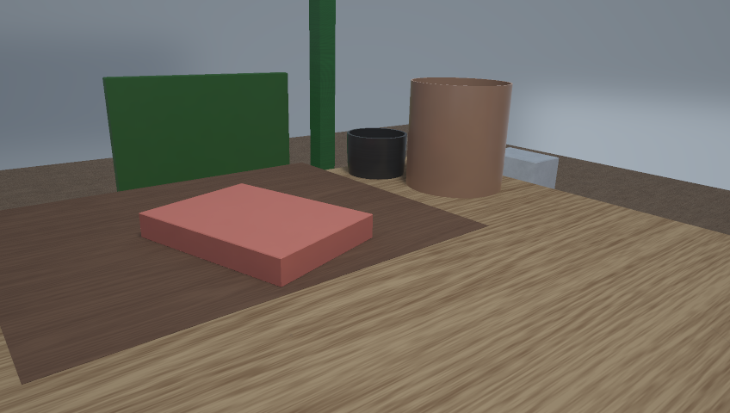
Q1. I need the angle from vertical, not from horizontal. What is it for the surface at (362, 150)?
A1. 1°

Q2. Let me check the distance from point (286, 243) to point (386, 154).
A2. 345 mm

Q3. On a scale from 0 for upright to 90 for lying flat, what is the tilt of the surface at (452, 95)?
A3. 0°

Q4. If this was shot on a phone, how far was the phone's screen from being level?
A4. 72°

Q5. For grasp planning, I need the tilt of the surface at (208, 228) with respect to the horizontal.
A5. 0°

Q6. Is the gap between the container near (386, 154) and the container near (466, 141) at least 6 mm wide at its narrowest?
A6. Yes

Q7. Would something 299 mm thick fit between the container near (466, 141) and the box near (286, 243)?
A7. No

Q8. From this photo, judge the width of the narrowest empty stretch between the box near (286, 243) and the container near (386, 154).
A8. 197 mm

